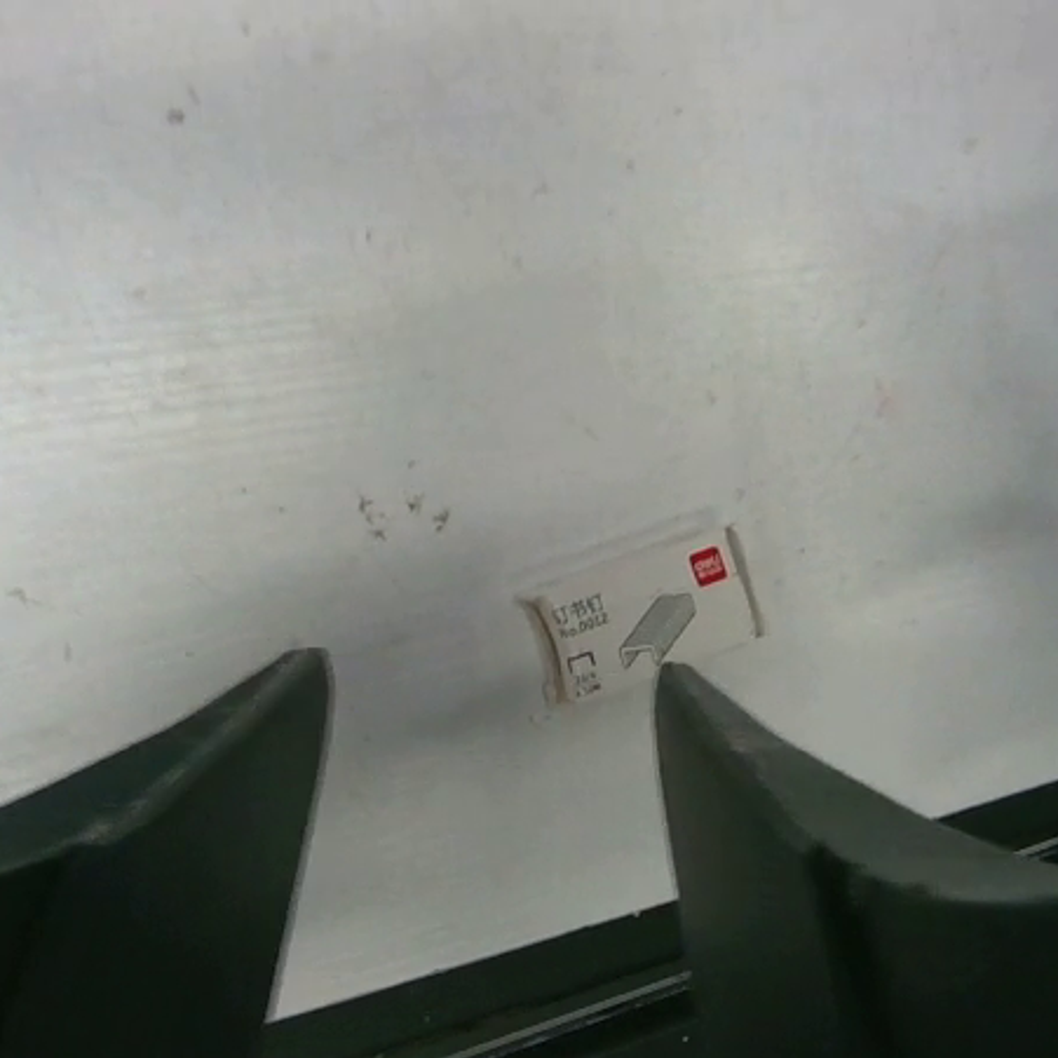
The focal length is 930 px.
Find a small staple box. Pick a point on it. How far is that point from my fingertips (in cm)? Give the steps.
Where the fingertips would meet: at (487, 680), depth ≈ 14.9 cm
Small staple box: at (650, 627), depth ≈ 24.3 cm
Ahead = object depth - fingertip depth = 24.3 - 14.9 = 9.4 cm
Right of the fingertips ≈ 4.0 cm
Down from the fingertips ≈ -0.3 cm
Total distance = √(ahead² + right² + down²) = √(9.4² + 4.0² + (-0.3)²) = 10.2 cm
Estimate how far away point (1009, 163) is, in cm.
26.4
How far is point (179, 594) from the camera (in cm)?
21.1
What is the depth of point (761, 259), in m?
0.244
